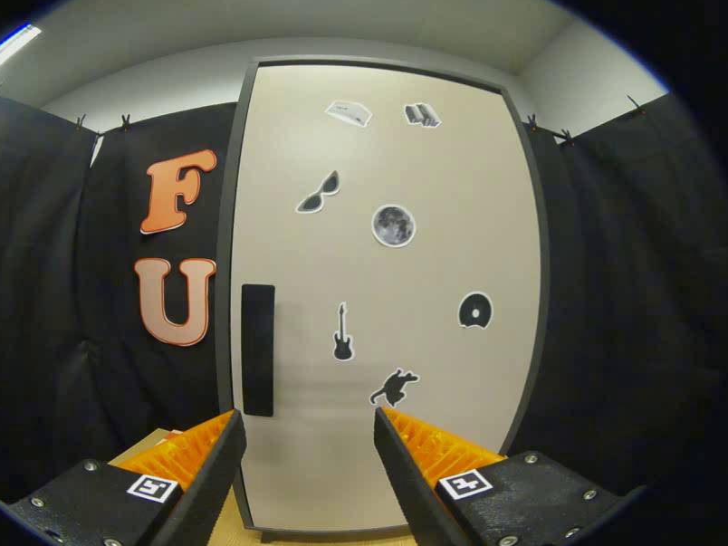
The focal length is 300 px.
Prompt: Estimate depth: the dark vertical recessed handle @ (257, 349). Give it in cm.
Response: The depth is 23 centimetres.

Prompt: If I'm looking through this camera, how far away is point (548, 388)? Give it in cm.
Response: That's 78 centimetres.

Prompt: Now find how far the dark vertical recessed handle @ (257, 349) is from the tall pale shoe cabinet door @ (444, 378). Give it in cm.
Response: Around 18 centimetres.

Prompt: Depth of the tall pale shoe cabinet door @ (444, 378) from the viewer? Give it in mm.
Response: 259 millimetres.

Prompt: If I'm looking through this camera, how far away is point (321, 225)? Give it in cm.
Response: Depth: 25 centimetres.

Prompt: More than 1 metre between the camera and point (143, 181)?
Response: No

